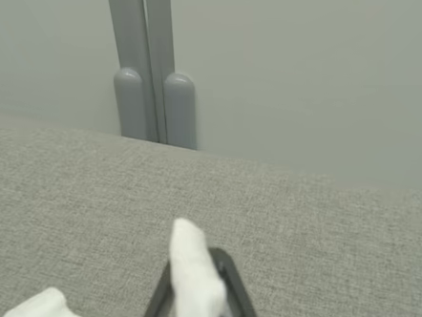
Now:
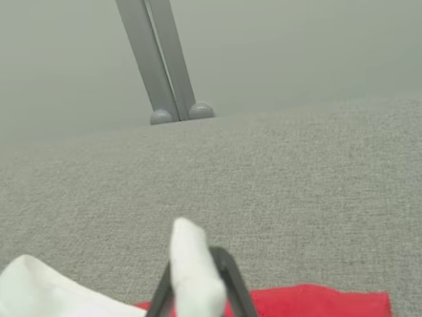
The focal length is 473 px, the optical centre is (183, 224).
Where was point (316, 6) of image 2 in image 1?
out of view
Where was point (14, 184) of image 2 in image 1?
out of view
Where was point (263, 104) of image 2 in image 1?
[249, 99]
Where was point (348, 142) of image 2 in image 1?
out of view
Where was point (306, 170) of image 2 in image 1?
out of view
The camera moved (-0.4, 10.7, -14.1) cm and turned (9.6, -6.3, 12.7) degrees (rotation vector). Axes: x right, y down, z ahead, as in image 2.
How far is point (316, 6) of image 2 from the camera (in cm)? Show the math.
Same point in image 1: out of view, so can't triangulate
Estimated depth ≈ 61.6 cm
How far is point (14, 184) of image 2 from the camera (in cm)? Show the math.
Same point in image 1: out of view, so can't triangulate
Estimated depth ≈ 38.6 cm
